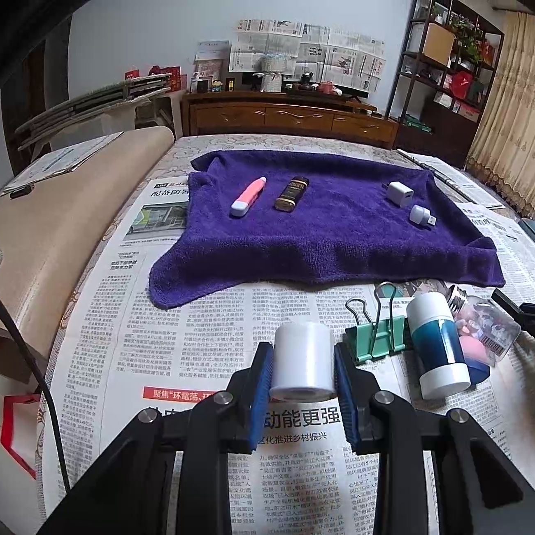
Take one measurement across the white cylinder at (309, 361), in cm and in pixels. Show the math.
True size ≈ 2.5 cm
Edges: (273, 361), (333, 361)
Size in pixels = 333 - 273 = 60 px
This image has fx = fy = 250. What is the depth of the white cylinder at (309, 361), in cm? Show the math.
Depth = focal length × true size / size in pixels = 250 × 2.5 / 60 = 10.4 cm
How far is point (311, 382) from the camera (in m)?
0.094
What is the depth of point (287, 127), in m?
1.764
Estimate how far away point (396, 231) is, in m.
0.276
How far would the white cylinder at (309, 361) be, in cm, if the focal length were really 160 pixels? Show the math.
Depth = focal length × true size / size in pixels = 160 × 2.5 / 60 = 6.7 cm
